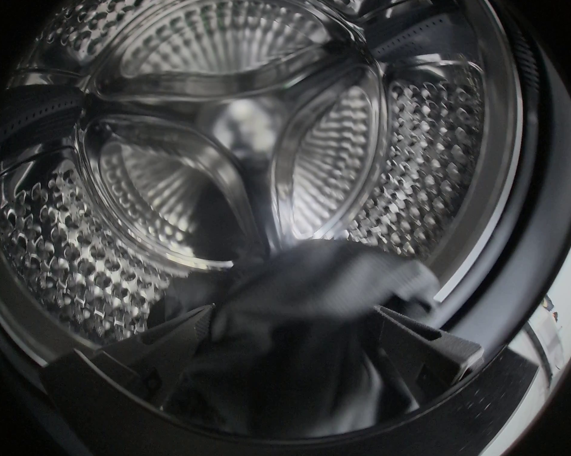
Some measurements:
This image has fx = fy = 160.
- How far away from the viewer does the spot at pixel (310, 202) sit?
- 27.8 centimetres
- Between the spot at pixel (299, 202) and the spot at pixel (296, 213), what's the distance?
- 2.0 centimetres
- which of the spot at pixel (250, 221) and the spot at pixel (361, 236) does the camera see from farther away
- the spot at pixel (361, 236)
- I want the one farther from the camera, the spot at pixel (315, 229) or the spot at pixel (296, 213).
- the spot at pixel (315, 229)
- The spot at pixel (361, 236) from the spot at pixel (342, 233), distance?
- 4.3 centimetres
